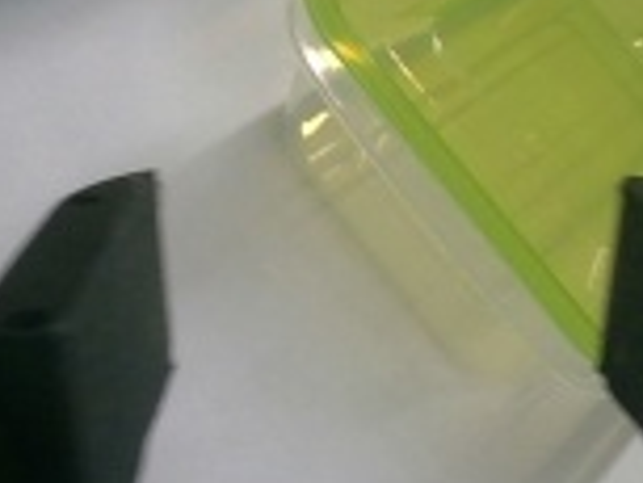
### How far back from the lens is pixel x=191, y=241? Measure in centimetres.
19.0 cm

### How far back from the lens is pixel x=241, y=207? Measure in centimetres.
19.9 cm

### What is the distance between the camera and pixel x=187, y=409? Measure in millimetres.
174 mm

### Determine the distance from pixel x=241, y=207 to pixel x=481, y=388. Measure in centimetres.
6.7 cm

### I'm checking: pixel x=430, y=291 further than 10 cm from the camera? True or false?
true

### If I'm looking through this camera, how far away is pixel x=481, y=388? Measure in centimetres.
20.4 cm

